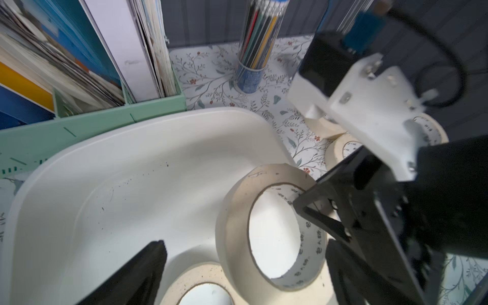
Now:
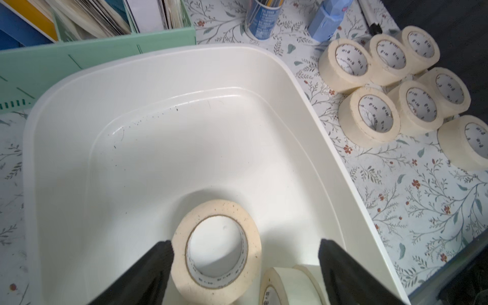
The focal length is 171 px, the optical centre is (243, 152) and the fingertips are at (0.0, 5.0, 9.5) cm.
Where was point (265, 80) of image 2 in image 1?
[251, 135]
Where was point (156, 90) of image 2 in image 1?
[147, 151]
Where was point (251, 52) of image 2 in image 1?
[237, 114]
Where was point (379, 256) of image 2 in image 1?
out of view
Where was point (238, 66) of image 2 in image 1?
[225, 125]
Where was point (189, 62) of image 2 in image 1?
[179, 126]
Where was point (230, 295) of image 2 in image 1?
out of view
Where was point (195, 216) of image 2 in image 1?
[180, 286]
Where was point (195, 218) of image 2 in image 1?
[181, 288]
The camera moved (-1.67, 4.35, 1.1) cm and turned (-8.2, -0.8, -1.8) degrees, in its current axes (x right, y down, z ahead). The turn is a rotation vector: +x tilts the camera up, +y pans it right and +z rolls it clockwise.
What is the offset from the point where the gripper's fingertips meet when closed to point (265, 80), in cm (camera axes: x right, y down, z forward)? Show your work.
In image 1: (251, 135)
Lens distortion: small, but non-square pixels can throw off triangulation
Depth by eye ~ 28.9 cm
Right of the camera ~ 3.7 cm
Down from the camera ~ -11.4 cm
From the fingertips = (right, down, depth) - fingertips = (3.7, -11.4, 28.9) - (0.0, 5.0, 9.5) = (3.7, -16.4, 19.4) cm
Between the fingers? no
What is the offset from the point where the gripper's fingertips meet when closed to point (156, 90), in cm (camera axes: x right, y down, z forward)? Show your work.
In image 1: (147, 151)
Lens distortion: small, but non-square pixels can throw off triangulation
Depth by eye ~ 26.3 cm
Right of the camera ~ -13.4 cm
Down from the camera ~ -8.9 cm
From the fingertips = (right, down, depth) - fingertips = (-13.4, -8.9, 26.3) - (0.0, 5.0, 9.5) = (-13.4, -13.9, 16.8) cm
Between the fingers? no
